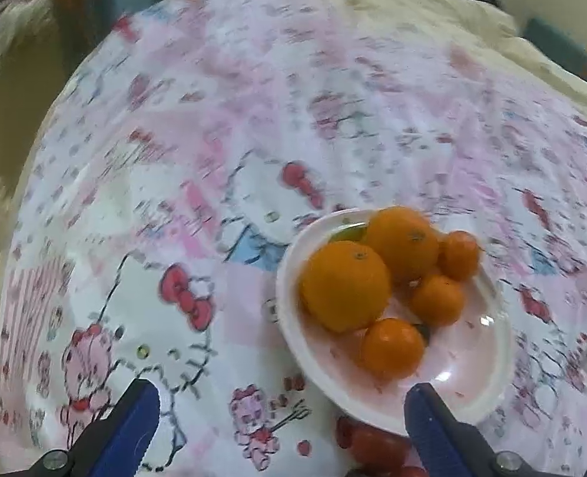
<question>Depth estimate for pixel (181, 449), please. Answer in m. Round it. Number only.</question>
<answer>0.17</answer>
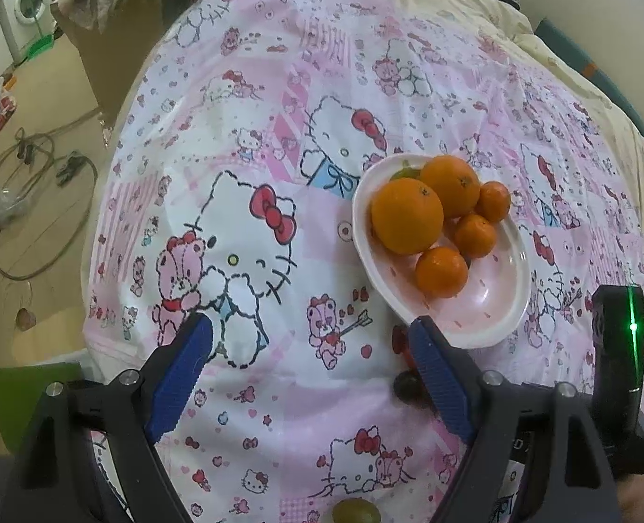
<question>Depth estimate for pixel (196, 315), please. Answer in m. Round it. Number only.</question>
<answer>0.10</answer>
